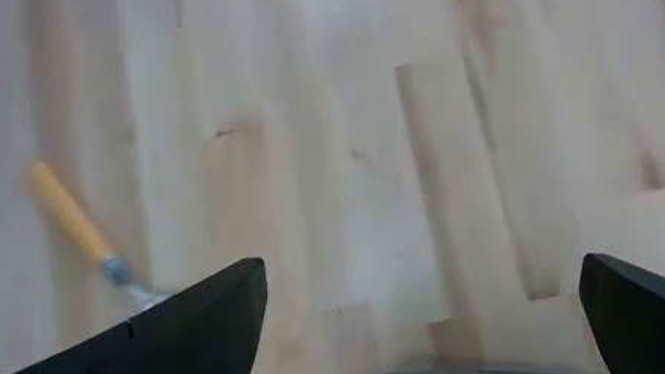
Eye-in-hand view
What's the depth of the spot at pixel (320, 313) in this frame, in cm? Approximately 28.9 centimetres.
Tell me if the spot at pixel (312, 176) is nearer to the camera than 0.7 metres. Yep
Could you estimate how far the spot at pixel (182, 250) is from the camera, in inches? 12.6 inches.
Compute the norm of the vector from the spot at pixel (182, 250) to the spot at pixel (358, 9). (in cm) Estimated: 18.9 centimetres.
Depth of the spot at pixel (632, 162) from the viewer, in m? Roughly 0.256 metres from the viewpoint.
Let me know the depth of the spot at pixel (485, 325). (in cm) 26.2 centimetres, roughly.
